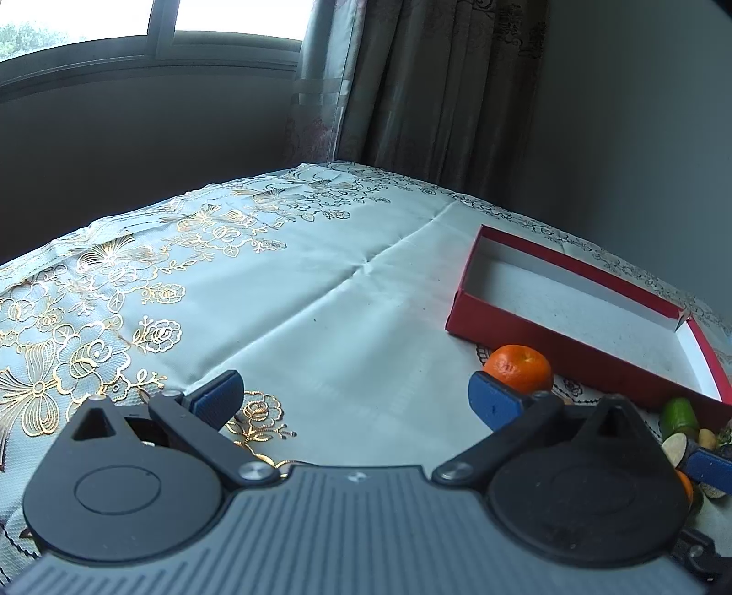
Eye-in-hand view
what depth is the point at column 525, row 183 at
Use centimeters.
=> 118.2 centimeters
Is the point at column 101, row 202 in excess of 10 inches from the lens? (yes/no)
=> yes
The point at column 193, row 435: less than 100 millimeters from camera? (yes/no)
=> yes
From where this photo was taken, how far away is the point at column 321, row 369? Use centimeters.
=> 19.0 centimeters
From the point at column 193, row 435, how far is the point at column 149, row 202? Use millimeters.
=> 821 millimeters
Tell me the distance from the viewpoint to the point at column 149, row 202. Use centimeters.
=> 69.9 centimeters
